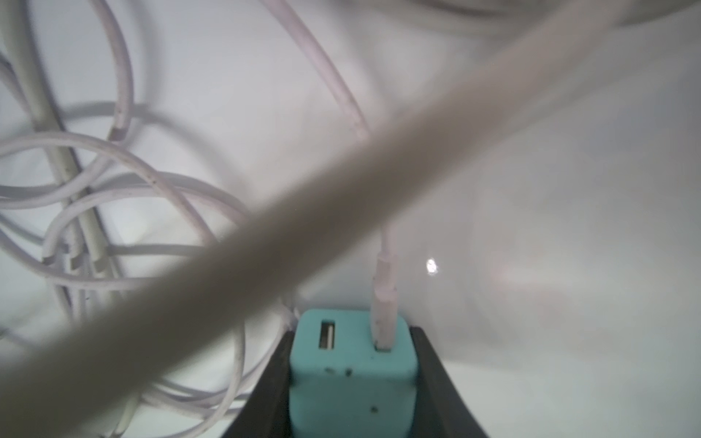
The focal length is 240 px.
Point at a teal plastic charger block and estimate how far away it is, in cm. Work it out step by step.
Location: (351, 384)
Opposite edges: (291, 373), (416, 376)
Apparent span = √((416 − 291)² + (376 − 373)²) = 125 px
Physical span ≈ 3.7 cm
Depth = focal length × physical span ÷ apparent span = 240 × 3.7 ÷ 125 = 7.1 cm
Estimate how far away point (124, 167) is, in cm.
8.8
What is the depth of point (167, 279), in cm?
10.0
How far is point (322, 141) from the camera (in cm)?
8.1
